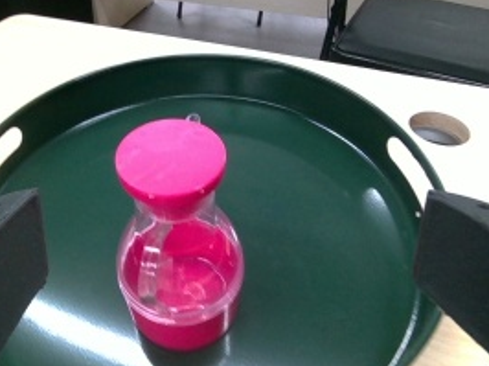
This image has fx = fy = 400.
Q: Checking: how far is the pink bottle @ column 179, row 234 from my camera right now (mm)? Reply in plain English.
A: The pink bottle @ column 179, row 234 has a depth from the camera of 162 millimeters.
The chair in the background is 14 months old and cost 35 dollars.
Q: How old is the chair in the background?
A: 14 months old
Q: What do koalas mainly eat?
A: Koalas mainly eat eucalyptus leaves.
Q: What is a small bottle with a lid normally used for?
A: It is normally used for holding and pouring liquids such as sauces or oil.
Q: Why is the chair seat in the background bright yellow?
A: The chair seat in the background is black, not bright yellow.
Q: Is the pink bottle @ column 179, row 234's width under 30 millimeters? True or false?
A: false
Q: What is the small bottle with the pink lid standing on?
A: The bottle is standing on a dark green tray.
